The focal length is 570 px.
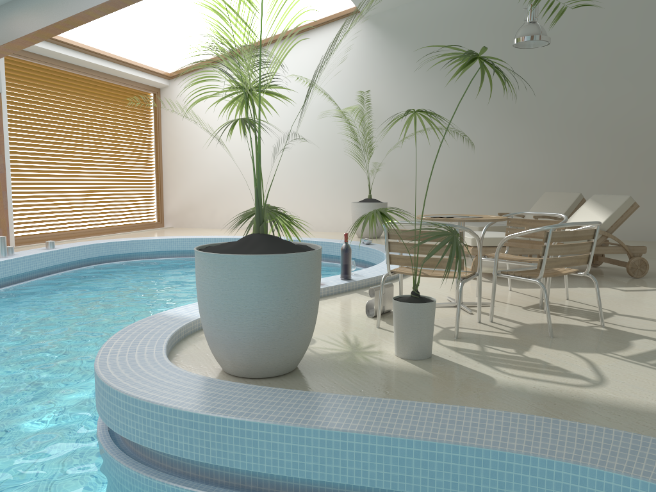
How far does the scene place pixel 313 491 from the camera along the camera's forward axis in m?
2.24

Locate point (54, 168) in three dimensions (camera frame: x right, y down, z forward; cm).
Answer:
(-472, -134, 979)

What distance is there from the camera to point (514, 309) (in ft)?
14.7

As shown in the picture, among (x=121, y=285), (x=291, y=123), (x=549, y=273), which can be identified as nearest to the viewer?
(x=549, y=273)

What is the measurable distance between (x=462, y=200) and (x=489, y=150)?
3.38 ft

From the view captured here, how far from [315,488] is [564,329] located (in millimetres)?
2333

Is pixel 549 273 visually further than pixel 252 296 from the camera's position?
Yes

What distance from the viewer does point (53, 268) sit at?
7768 millimetres

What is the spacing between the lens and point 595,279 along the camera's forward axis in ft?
13.0

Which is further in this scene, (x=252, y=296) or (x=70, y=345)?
(x=70, y=345)

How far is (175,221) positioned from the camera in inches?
493

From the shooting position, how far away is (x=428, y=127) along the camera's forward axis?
985 cm

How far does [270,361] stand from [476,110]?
28.9 ft

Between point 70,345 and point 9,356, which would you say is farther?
point 70,345

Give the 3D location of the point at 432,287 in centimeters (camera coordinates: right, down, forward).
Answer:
(99, 39, 540)

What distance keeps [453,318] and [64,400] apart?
2602 mm

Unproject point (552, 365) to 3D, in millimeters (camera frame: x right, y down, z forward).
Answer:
(1217, 647, 3079)

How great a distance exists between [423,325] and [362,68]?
28.7ft

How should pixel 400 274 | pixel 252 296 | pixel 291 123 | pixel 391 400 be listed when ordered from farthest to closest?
pixel 291 123 > pixel 400 274 > pixel 252 296 > pixel 391 400

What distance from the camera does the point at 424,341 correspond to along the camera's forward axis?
3.15 metres

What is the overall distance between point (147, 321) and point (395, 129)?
8.13 m

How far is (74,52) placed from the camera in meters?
9.49

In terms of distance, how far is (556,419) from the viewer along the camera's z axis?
217 centimetres
